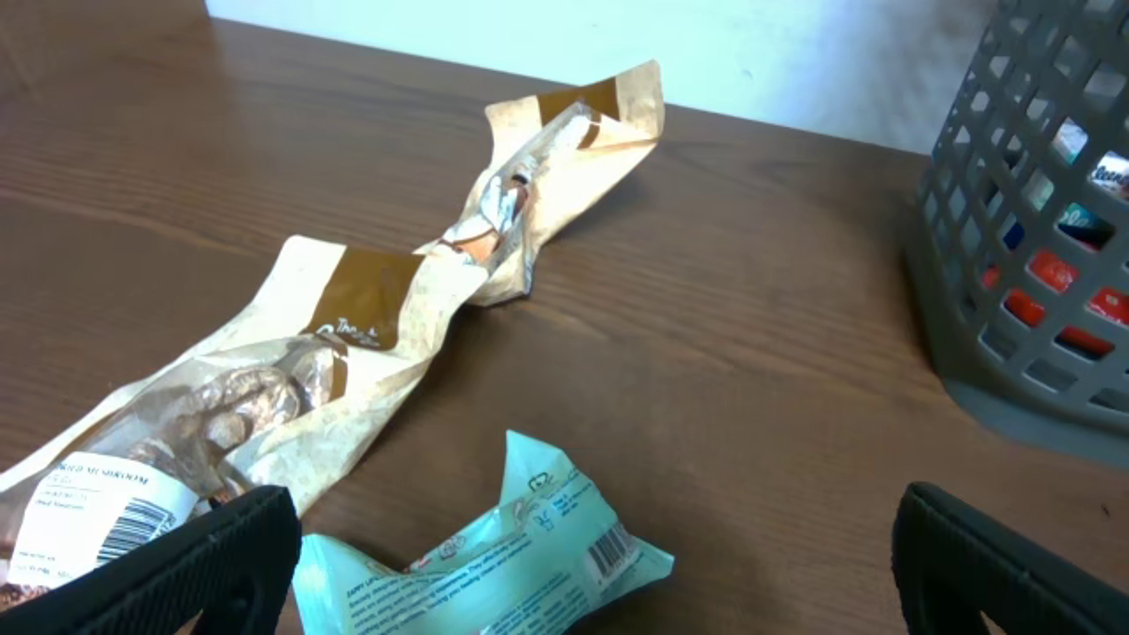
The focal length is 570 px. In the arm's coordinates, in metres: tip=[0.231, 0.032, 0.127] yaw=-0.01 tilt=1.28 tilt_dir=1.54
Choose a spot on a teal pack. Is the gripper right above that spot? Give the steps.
Teal pack: pixel (547, 558)
Going straight down, the gripper lands: below the picture
Offset right in the picture ≈ 0.005 m
Offset up in the picture ≈ 0.038 m
Picture right, in the arm's axes = (cos(yaw), sin(yaw)) = (cos(-0.01), sin(-0.01)) = (1.000, -0.010)
Picture up, in the arm's axes = (-sin(yaw), cos(yaw)) = (0.010, 1.000)
Move = offset right × picture right + offset up × picture up = 0.005 × (1.000, -0.010) + 0.038 × (0.010, 1.000) = (0.005, 0.038) m
Goal = tip + move = (0.231, 0.032) + (0.005, 0.038) = (0.236, 0.070) m
Distance to move = √(0.005² + 0.038²) = 0.038 m
Lined up (within 0.02 m)? 0.038 ≥ 0.02, so no
